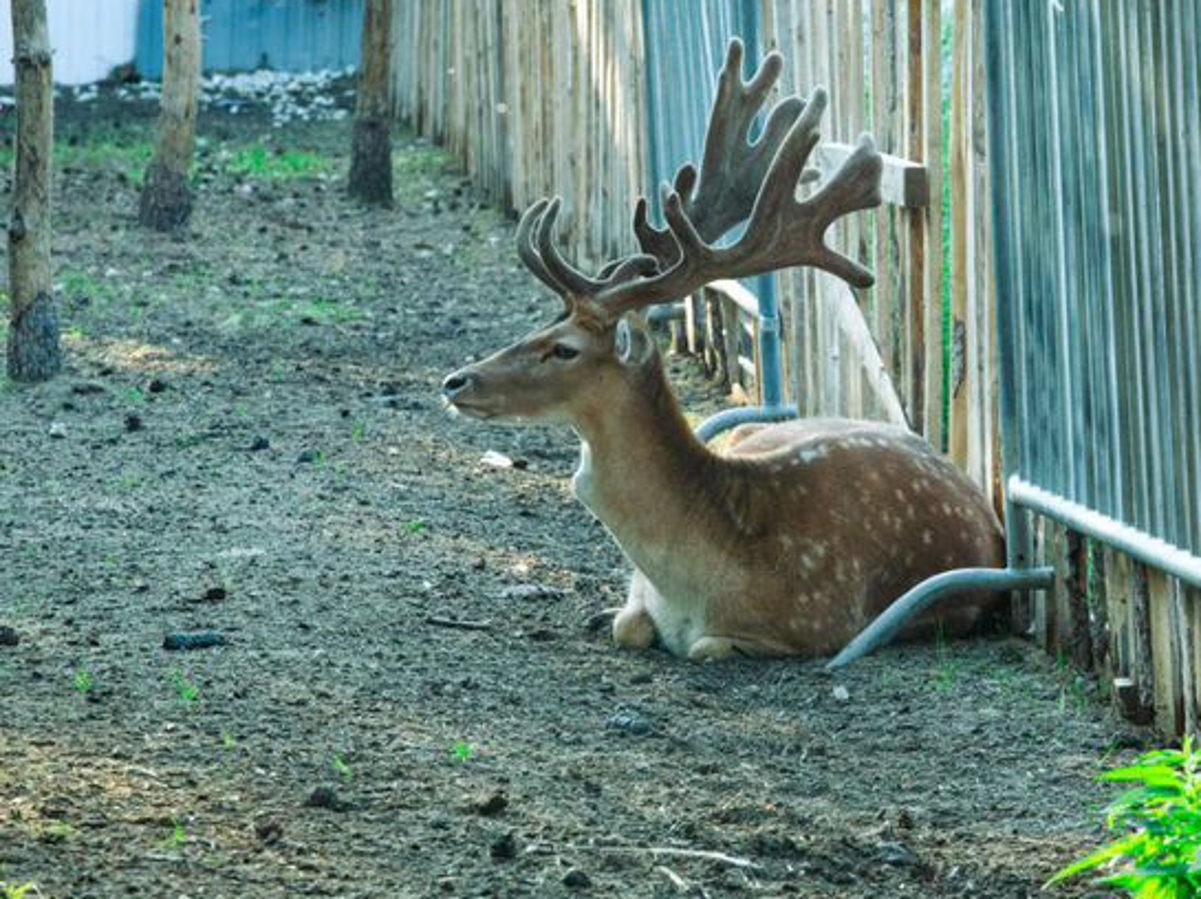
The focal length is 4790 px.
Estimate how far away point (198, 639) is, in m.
13.680
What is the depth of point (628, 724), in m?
12.703
